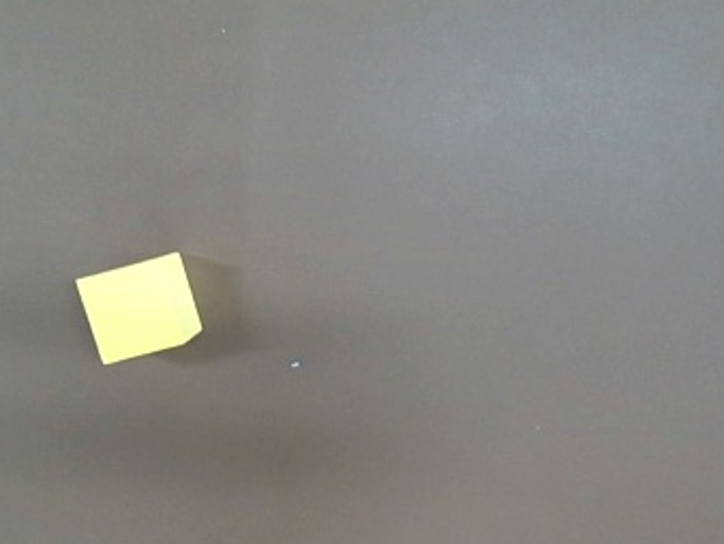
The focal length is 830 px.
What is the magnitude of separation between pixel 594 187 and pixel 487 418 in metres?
0.194

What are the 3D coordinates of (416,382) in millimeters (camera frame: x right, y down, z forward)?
(43, 87, 641)

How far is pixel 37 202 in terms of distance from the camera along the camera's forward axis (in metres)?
0.641

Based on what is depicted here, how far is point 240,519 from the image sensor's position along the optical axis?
0.660m

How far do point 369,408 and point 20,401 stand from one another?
276 mm

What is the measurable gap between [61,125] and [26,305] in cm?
13.9

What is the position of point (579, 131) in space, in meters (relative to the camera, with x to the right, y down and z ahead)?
(0.160, -0.101, 0.615)

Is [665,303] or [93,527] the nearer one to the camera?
[665,303]

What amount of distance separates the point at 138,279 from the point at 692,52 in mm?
426

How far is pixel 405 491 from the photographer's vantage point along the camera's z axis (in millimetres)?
651

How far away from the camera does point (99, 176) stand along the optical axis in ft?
2.089

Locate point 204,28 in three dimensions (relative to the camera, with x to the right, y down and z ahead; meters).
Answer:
(-0.112, -0.172, 0.622)

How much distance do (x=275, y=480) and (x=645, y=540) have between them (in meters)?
0.305

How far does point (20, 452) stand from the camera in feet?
2.177

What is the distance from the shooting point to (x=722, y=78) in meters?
0.606

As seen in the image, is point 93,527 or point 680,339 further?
point 93,527

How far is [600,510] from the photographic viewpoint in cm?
64.4

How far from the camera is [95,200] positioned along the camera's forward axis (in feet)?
2.095

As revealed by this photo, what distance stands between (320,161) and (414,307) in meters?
0.129

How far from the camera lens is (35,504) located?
668 millimetres
